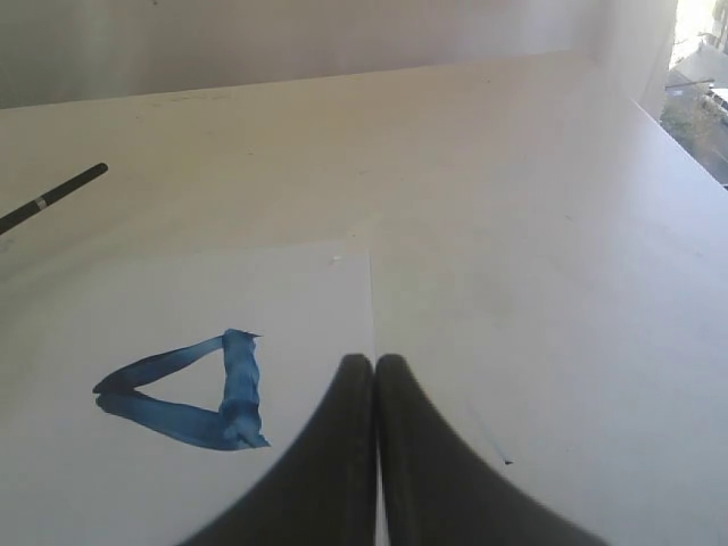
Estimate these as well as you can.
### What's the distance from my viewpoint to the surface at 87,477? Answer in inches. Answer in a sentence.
The surface at 87,477 appears at a camera distance of 11.3 inches.

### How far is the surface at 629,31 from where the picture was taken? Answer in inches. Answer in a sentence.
The surface at 629,31 lies at roughly 29.4 inches from the camera.

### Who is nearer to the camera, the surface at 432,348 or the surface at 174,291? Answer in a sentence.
Between the surface at 432,348 and the surface at 174,291, the one that comes first in depth is the surface at 432,348.

